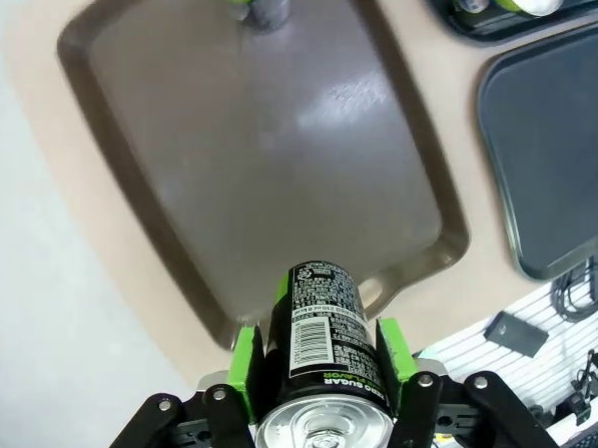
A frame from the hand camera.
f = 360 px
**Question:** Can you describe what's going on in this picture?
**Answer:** A gripper with green-edged fingers holds a black drink can over a brown tray, with darker trays and some cables off to the right.

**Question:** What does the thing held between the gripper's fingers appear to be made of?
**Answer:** Metal, likely aluminum

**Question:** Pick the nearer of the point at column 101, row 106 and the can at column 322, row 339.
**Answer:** The can at column 322, row 339

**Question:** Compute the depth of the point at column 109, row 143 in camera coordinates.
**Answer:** ~31.4 cm

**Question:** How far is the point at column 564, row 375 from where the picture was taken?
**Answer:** ~62.9 cm

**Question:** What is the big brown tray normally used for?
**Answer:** Holding or carrying items

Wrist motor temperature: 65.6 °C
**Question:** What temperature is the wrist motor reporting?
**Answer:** 65.6 °C

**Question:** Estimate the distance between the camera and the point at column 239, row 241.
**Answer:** ~36.0 cm

